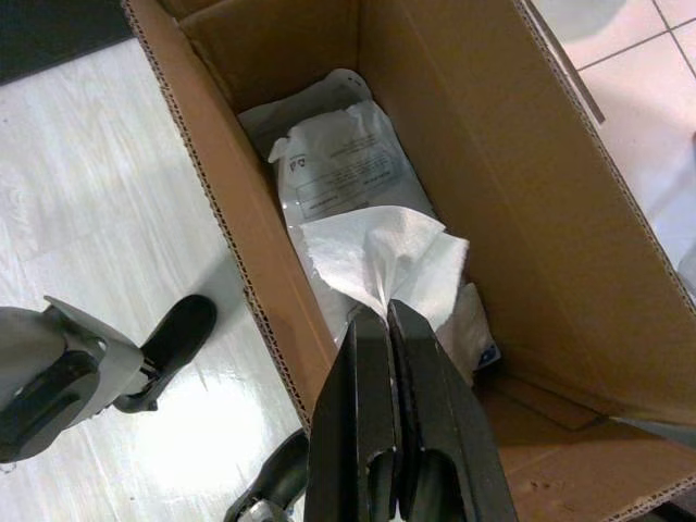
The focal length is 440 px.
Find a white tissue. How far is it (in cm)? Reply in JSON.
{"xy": [377, 255], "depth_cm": 13.0}
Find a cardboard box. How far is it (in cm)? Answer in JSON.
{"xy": [480, 133], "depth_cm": 32.7}
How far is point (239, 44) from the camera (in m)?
0.386
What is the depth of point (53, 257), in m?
0.622
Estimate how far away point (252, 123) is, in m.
0.499
